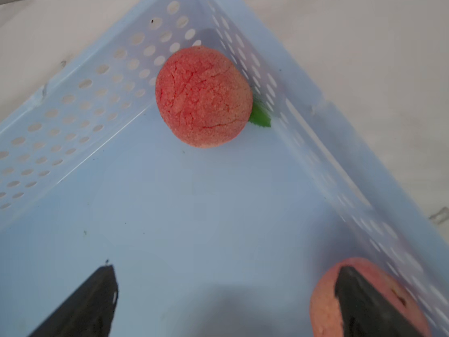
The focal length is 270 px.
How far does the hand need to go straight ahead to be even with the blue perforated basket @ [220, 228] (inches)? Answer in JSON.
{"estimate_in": 3}
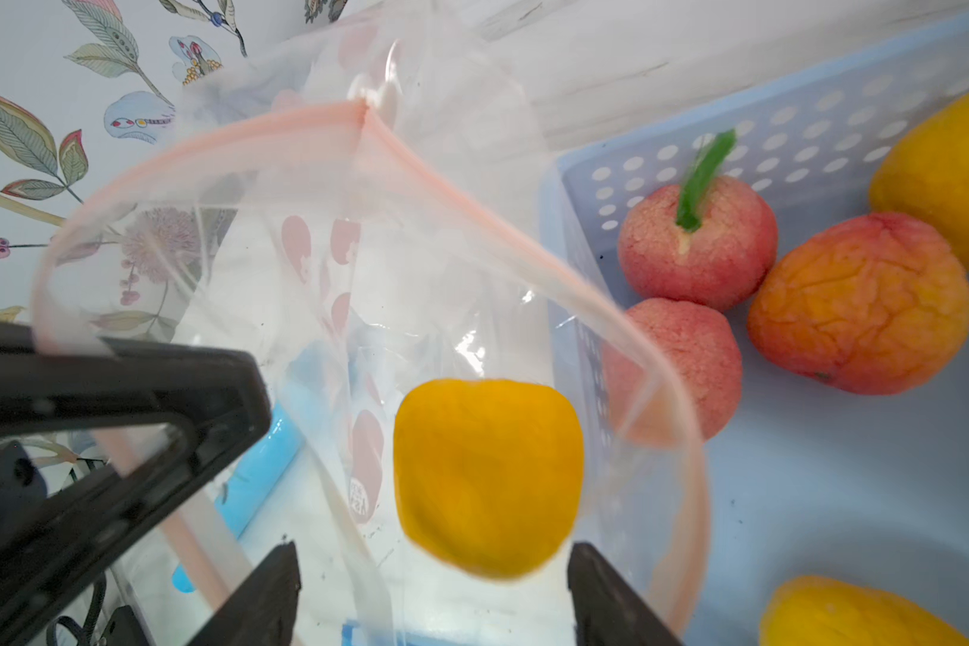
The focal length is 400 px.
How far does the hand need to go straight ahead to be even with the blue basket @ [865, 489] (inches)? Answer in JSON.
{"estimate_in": 3}
